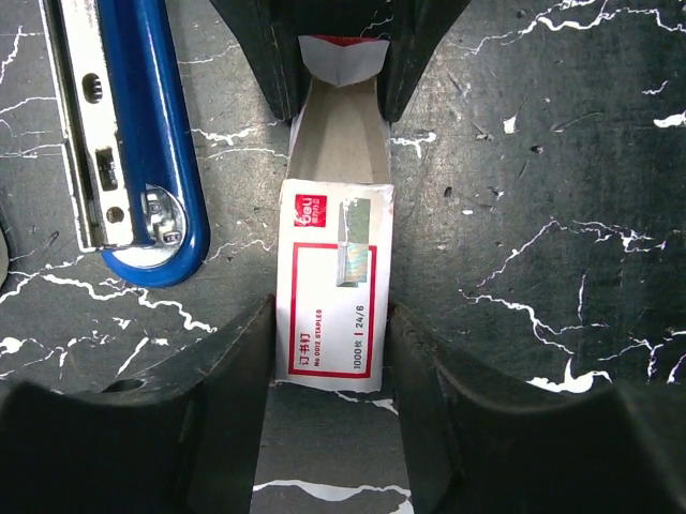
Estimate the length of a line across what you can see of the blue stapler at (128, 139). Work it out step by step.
True size ~ 3.9 cm
Endpoints: (71, 149), (189, 129)
Size in the image = sqrt((189 - 71)**2 + (149 - 129)**2) = 120 px
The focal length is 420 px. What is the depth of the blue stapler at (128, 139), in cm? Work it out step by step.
Depth = focal length * true size / size in the image = 420 * 3.9 / 120 = 13.7 cm
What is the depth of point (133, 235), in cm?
12.0
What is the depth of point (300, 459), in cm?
15.6
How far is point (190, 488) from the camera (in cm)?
6.9
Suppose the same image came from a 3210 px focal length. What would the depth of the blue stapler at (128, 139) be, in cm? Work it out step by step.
Depth = focal length * true size / size in the image = 3210 * 3.9 / 120 = 104.3 cm
